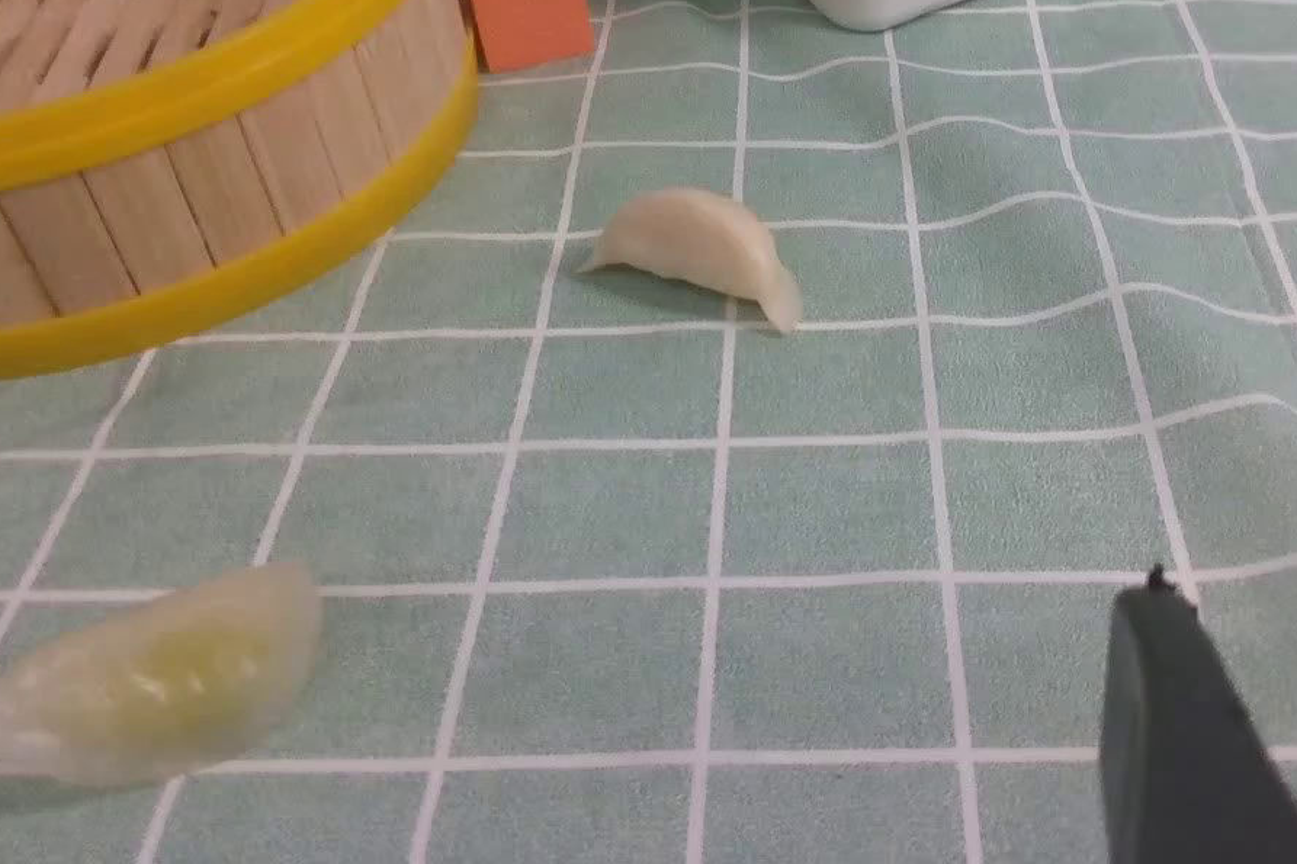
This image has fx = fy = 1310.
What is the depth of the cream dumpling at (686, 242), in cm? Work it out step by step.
Physical size ≈ 4.9 cm
Endpoints: (609, 219), (793, 276)
Apparent size = √((793 − 609)² + (276 − 219)²) = 193 px
Depth = focal length × physical size ÷ apparent size = 1310 × 4.9 ÷ 193 = 33.3 cm
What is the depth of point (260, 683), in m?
0.235
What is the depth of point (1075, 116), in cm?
38.9
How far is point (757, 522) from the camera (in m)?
0.280
